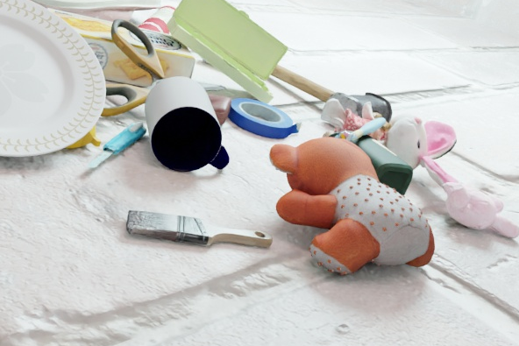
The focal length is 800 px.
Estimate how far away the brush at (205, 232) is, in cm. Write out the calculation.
Edge pixels: (126, 221), (272, 241)
Physical size across the line of sight ~ 13.9 cm
Apparent size = sqrt((272 - 126)**2 + (241 - 221)**2) = 147 px
Distance from the camera = focal length * physical size / apparent size = 800 * 13.9 / 147 = 75.6 cm
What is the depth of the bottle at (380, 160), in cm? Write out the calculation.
Edge pixels: (353, 141), (409, 184)
Physical size across the line of sight ~ 8.7 cm
Apparent size = sqrt((409 - 353)**2 + (184 - 141)**2) = 71 px
Distance from the camera = focal length * physical size / apparent size = 800 * 8.7 / 71 = 98.0 cm
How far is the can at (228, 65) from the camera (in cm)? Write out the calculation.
Edge pixels: (199, 62), (250, 70)
Physical size across the line of sight ~ 8.4 cm
Apparent size = sqrt((250 - 199)**2 + (70 - 62)**2) = 52 px
Distance from the camera = focal length * physical size / apparent size = 800 * 8.4 / 52 = 129.2 cm
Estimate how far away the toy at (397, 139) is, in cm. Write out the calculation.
Edge pixels: (322, 113), (456, 181)
Physical size across the line of sight ~ 20.3 cm
Apparent size = sqrt((456 - 322)**2 + (181 - 113)**2) = 150 px
Distance from the camera = focal length * physical size / apparent size = 800 * 20.3 / 150 = 108.3 cm
